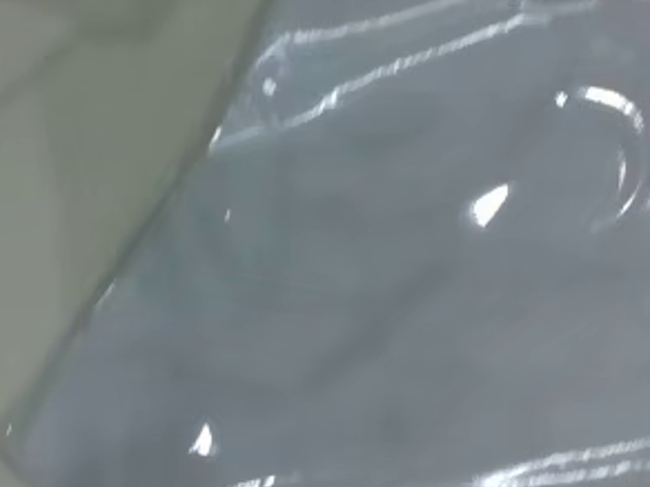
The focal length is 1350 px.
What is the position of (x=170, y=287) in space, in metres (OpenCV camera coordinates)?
(-0.047, 0.014, 0.412)

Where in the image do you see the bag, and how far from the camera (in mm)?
(519, 279), 368 mm

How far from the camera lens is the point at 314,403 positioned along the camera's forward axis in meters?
0.380

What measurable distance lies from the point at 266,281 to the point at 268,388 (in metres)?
0.033

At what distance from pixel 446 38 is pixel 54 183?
0.137 m

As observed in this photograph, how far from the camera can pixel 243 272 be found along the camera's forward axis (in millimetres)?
404

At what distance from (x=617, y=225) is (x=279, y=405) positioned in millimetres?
104

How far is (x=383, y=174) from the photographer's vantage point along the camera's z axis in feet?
1.297

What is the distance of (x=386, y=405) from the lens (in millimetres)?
371

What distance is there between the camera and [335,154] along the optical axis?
40.4 cm

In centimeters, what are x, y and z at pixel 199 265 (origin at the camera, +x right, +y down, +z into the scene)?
(-3.8, 0.7, 41.0)

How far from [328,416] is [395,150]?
0.080m

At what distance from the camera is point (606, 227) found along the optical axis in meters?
0.363

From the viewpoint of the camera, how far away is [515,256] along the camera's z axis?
0.371 metres

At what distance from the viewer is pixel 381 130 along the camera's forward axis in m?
0.401
